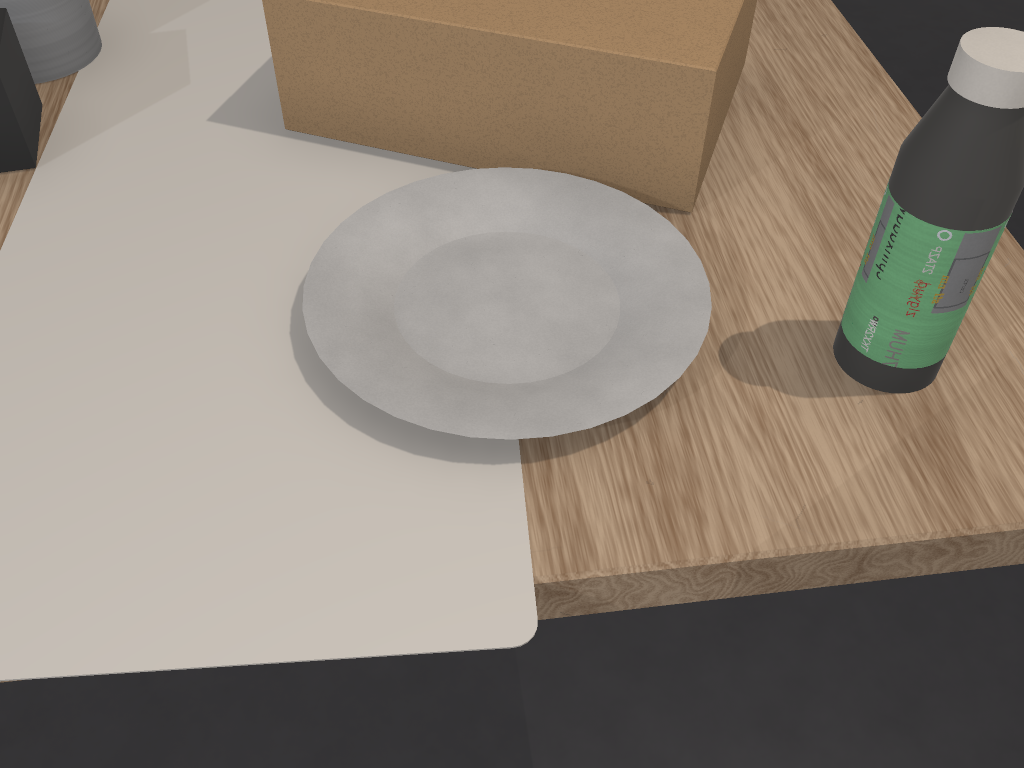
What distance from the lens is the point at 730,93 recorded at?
1.793 ft

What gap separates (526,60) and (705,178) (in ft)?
0.381

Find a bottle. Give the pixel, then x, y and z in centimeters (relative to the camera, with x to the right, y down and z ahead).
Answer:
(939, 219), at (15.1, -5.8, 35.1)

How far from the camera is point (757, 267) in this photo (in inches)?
18.44

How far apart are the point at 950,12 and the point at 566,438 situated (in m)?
2.340

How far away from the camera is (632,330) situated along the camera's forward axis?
426 mm

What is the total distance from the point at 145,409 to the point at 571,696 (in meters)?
0.848

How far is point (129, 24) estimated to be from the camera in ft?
2.048

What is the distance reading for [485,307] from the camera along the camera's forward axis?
0.440 metres

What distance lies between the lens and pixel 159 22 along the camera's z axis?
62.6 centimetres

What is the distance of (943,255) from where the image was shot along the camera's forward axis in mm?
361

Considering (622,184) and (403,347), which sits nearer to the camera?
(403,347)

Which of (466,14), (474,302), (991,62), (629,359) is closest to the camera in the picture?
(991,62)

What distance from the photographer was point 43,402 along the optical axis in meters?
0.404

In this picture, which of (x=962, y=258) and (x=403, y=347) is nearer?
(x=962, y=258)

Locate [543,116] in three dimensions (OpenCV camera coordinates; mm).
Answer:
(15, -130, 484)

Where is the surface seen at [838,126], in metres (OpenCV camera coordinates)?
(0.182, -0.143, 0.553)

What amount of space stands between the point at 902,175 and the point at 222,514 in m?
0.276
